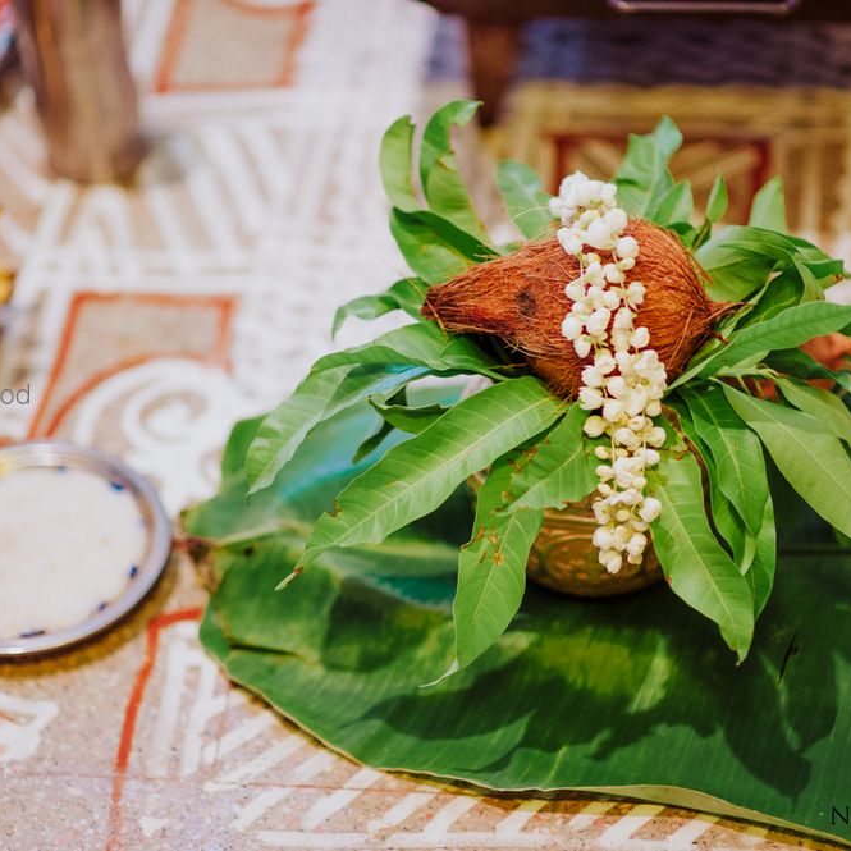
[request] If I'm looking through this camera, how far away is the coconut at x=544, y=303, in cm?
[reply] approximately 93cm
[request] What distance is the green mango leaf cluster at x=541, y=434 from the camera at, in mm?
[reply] approximately 940mm
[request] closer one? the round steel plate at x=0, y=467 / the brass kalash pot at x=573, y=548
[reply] the brass kalash pot
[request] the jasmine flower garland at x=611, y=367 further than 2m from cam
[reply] no
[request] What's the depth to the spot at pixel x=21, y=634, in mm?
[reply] approximately 1057mm
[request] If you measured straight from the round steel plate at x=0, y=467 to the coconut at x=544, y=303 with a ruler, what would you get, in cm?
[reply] approximately 37cm
